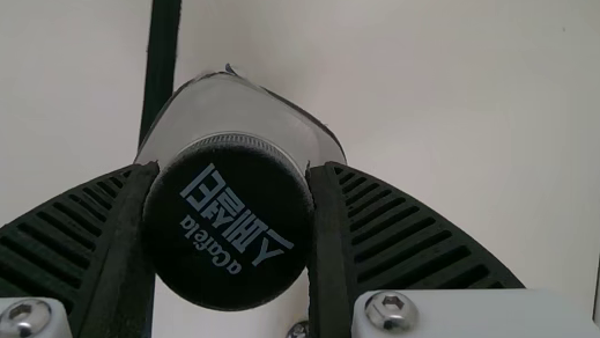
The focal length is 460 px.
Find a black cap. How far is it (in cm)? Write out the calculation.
Location: (228, 211)
Edges: (143, 221), (310, 221)
Apparent size = 310 - 143 = 167 px
Physical size ≈ 3.6 cm
Depth = focal length · physical size / apparent size = 460 · 3.6 / 167 = 9.9 cm
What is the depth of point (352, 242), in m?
0.087
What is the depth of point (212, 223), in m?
0.097
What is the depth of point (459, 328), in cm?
6.0
